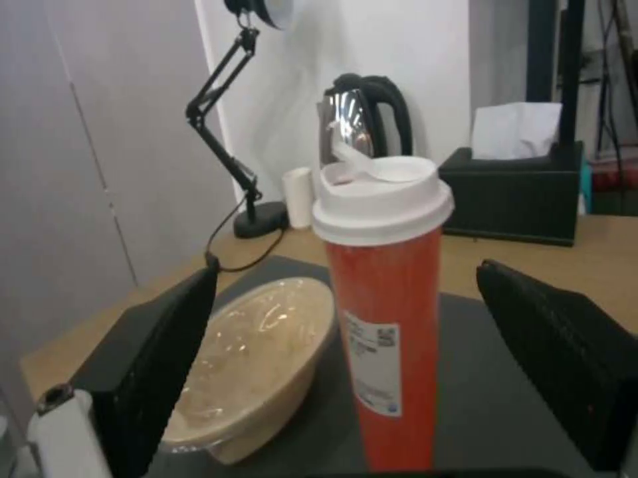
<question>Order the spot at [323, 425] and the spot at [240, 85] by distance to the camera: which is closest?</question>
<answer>Should be the spot at [323, 425].</answer>
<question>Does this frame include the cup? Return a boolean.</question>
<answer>true</answer>
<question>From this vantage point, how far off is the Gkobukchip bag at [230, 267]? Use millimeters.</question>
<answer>I don't see the Gkobukchip bag anywhere in the frame.</answer>
